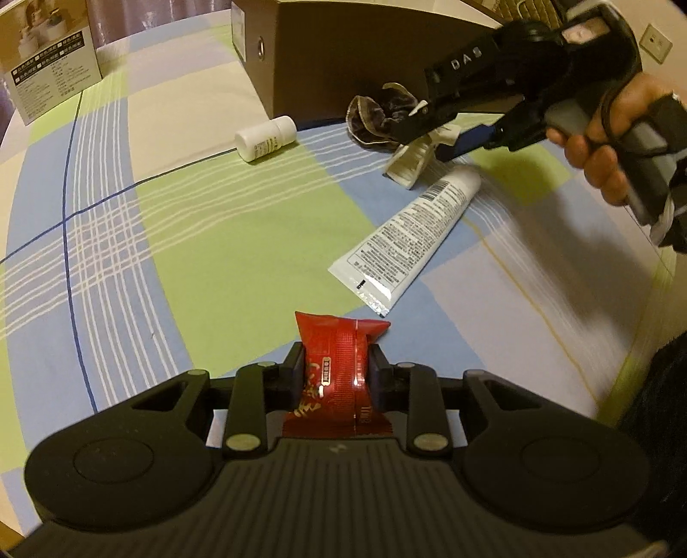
Prompt: Who is nearer to the camera, point 472,75 or point 197,125?
Response: point 472,75

Prompt: Give me the direct distance from point 291,307 to point 411,204.
Response: approximately 107 millimeters

Prompt: I'm wondering how far point 441,465 is from point 445,73.
Response: approximately 184 millimeters

Prompt: How far back from the lens is point 590,295?
Response: approximately 219 millimeters

Prompt: Which is nearer to us in this shot, point 445,73 or point 441,465?
Response: point 441,465

Prompt: So how far away from us is point 411,204 in this picture?
Response: approximately 215 millimeters

